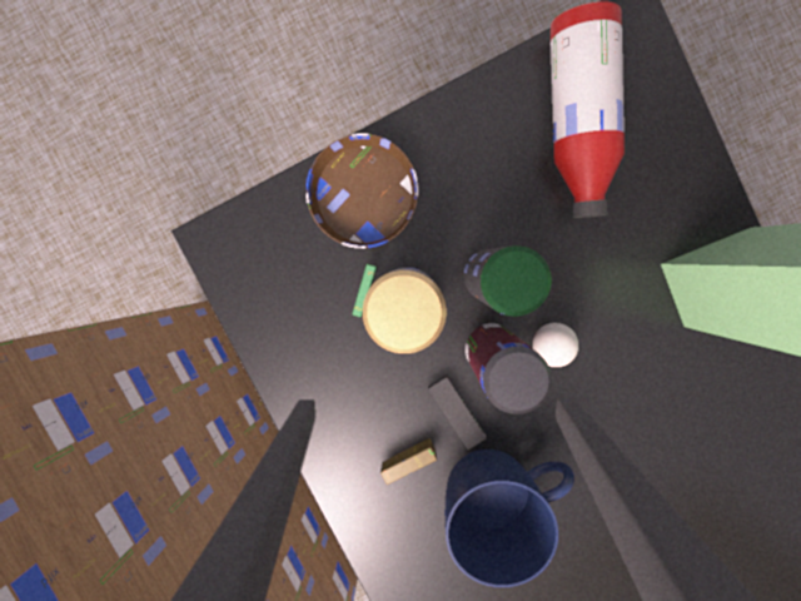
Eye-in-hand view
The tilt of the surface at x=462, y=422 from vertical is 90 deg.
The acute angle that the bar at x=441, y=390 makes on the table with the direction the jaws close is 58 deg.
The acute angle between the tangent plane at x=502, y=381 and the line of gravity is 90 deg.
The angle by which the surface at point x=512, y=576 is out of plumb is 1 deg.
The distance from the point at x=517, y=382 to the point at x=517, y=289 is 7 centimetres.
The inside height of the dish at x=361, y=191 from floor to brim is 2 centimetres.
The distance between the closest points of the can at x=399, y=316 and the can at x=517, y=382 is 4 centimetres.
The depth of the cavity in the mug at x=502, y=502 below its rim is 8 centimetres.
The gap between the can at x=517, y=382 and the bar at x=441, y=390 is 3 centimetres.
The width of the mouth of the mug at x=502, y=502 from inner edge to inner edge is 10 centimetres.
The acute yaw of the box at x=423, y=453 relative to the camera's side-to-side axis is 28 deg.
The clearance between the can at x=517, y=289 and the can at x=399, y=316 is 3 centimetres.
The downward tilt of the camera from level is 85 deg.
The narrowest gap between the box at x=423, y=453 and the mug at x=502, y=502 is 2 centimetres.
